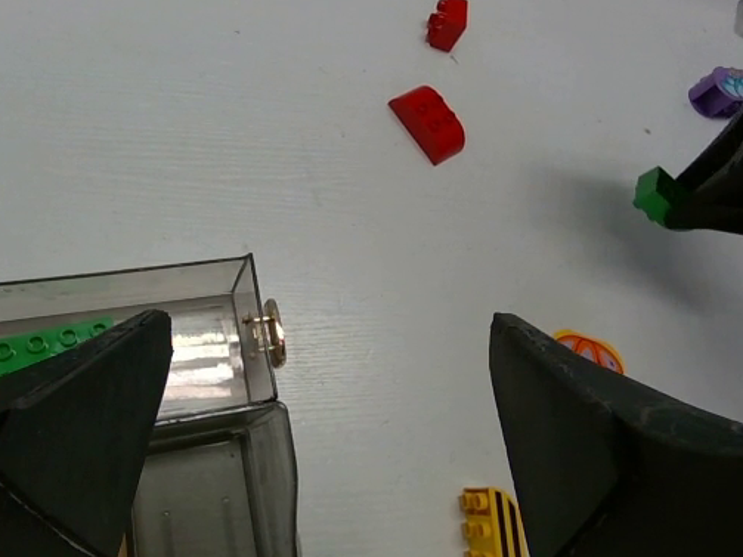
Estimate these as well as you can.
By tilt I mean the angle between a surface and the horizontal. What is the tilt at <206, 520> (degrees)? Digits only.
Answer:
1
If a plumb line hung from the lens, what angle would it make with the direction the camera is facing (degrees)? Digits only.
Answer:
28
